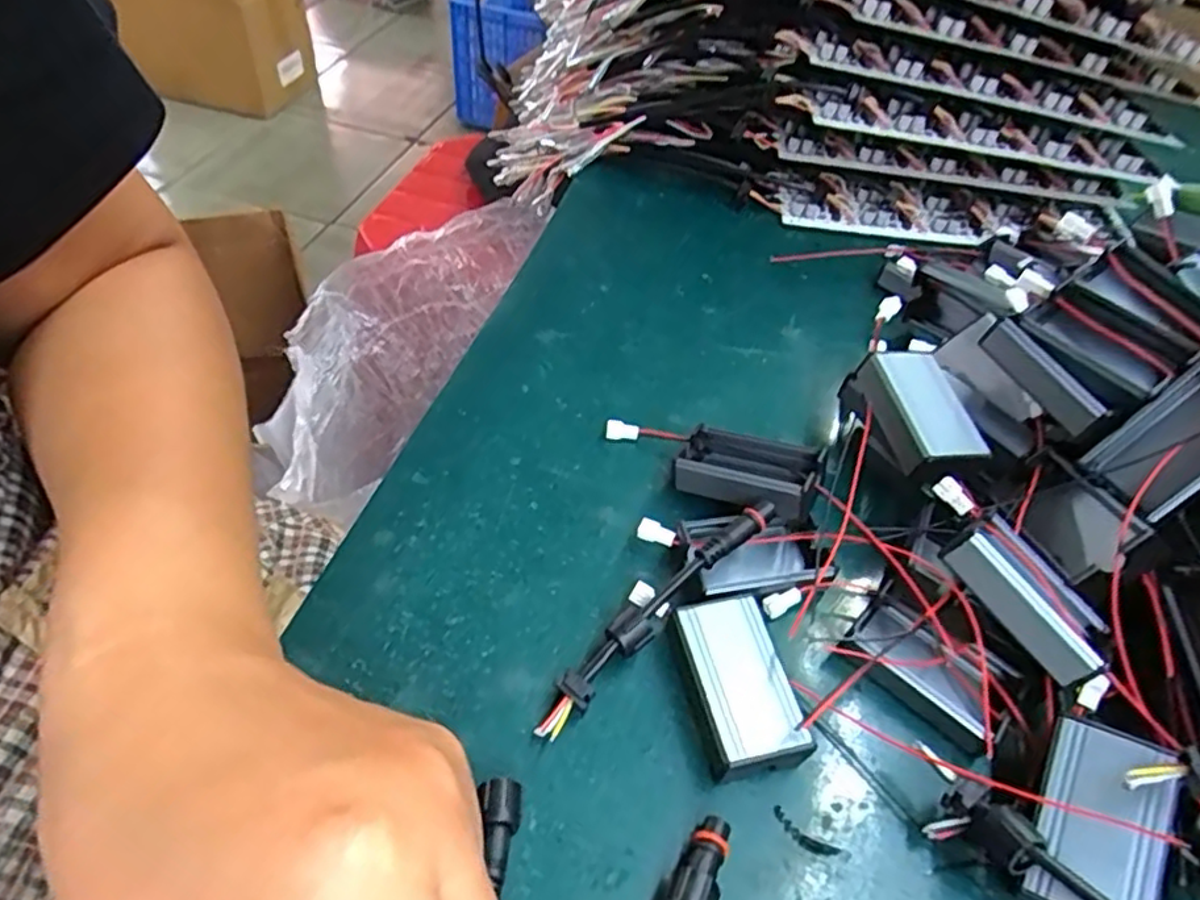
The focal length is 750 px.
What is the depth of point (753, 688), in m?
0.228
